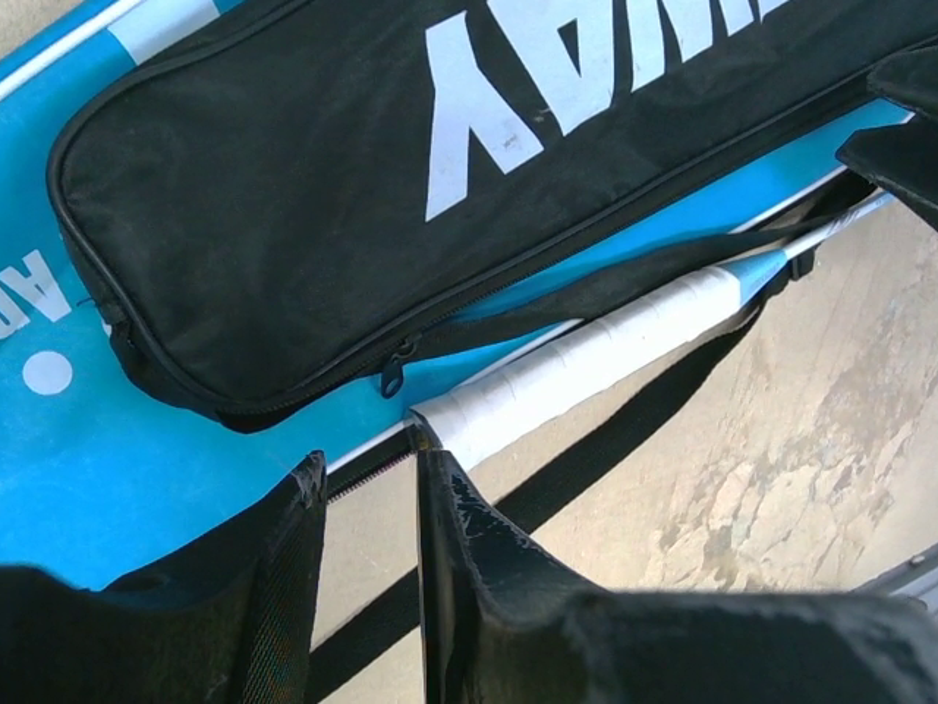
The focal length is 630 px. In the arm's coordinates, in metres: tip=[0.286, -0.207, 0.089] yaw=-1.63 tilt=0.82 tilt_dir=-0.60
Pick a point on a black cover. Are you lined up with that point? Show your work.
Black cover: pixel (351, 162)
Going straight down, the gripper lands at: (300, 410)
Error right in the picture ≈ 0.010 m
Error up in the picture ≈ 0.075 m
Picture right, in the arm's axes = (cos(yaw), sin(yaw)) = (cos(-1.63), sin(-1.63)) = (-0.059, -0.998)
Picture up, in the arm's axes = (-sin(yaw), cos(yaw)) = (0.998, -0.059)
Move = error right · picture right + error up · picture up = 0.010 · (-0.059, -0.998) + 0.075 · (0.998, -0.059) = (0.074, -0.014) m
New position = tip + move = (0.286, -0.207) + (0.074, -0.014) = (0.360, -0.221) m
Length of the move = √(0.074² + (-0.014)²) = 0.075 m
Lined up (within 0.02 m)? 0.075 ≥ 0.02, so no
